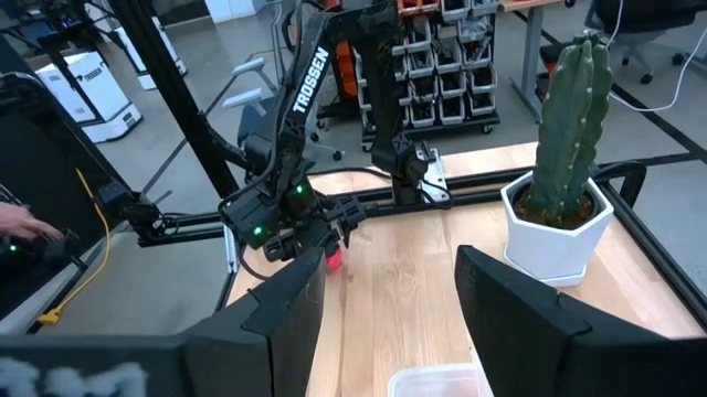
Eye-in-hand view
Question: If you stretched a string from the spot at (189, 178) straight to the spot at (53, 56), how long would it be? Give it in m. Digits only.
Answer: 1.8

Question: Tell me how far into the scene the spot at (189, 178) sits, measured from the camera. Give it in m. Digits only.
Answer: 2.7

Question: What's the depth to the spot at (87, 71)? Give it in m. Digits only.
Answer: 3.3

Question: Let me know the depth of the spot at (126, 32). Give it in m. Digits only.
Answer: 0.5

Question: Depth reading at the spot at (53, 56)? Give it in m. Digits only.
Answer: 3.2

Question: Depth estimate for the spot at (488, 72), please. Give it in m. Digits only.
Answer: 2.2

